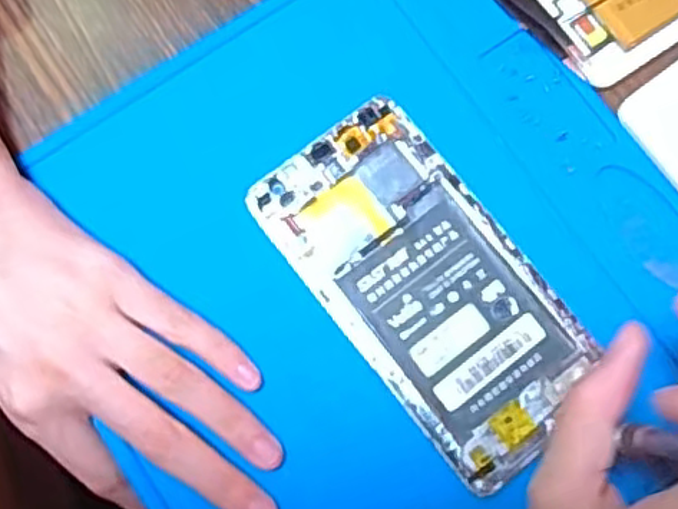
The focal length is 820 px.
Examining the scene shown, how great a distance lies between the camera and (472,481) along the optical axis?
29.4cm

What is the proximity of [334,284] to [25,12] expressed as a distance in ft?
0.561

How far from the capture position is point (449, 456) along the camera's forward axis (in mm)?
296

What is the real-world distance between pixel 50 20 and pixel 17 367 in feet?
0.473

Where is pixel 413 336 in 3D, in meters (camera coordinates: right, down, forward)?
(0.028, 0.030, 0.304)

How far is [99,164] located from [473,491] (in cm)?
18.8

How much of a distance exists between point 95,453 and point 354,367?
0.100 m

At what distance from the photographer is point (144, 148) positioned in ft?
1.053

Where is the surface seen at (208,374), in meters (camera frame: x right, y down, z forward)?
(-0.047, 0.043, 0.294)

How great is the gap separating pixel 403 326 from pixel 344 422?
0.135ft

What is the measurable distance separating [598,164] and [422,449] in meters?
0.130

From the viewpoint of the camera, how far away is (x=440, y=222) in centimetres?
31.1

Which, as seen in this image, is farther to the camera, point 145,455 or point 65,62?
point 65,62

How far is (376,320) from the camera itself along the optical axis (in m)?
0.305

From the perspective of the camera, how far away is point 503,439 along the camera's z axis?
0.296 metres

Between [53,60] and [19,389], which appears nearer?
[19,389]

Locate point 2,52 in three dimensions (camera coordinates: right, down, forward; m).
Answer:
(-0.137, -0.082, 0.331)

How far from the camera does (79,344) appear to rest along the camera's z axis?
28.6cm

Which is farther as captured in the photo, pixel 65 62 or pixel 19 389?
pixel 65 62

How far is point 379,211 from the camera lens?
1.024 ft

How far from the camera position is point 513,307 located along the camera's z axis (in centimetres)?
30.5
